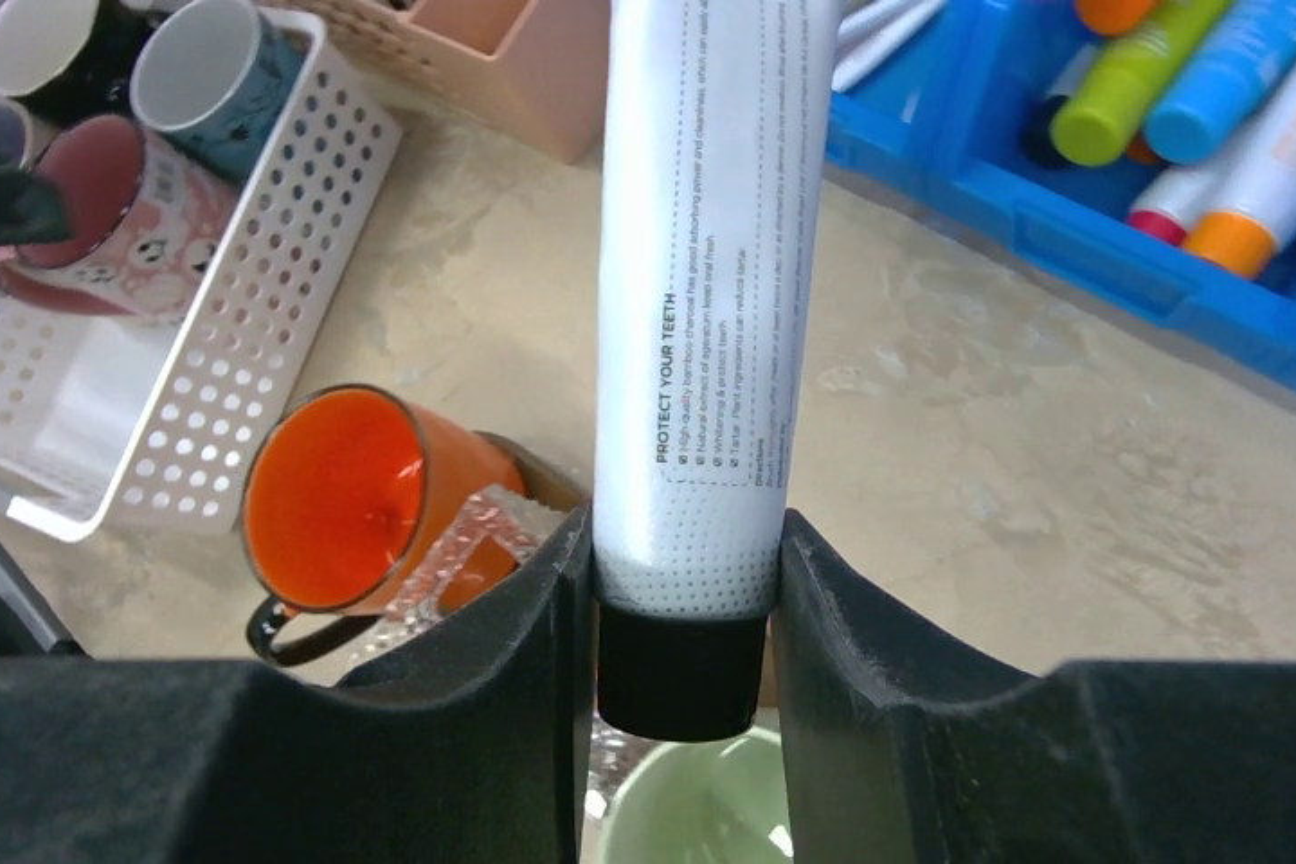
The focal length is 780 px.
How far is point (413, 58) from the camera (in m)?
0.43
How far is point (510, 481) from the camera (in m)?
0.35
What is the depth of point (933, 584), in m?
0.34
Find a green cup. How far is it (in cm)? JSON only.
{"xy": [695, 821], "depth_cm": 30.1}
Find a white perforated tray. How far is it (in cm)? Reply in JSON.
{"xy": [188, 387], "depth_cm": 39.5}
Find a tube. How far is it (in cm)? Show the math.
Position in the image: (710, 306)
Endpoints: (597, 362), (800, 373)
Size in pixels = sqrt((800 - 597)^2 + (373 - 362)^2) = 203 px
True size ≈ 3.2 cm
Depth = focal length * true size / size in pixels = 780 * 3.2 / 203 = 12.3 cm
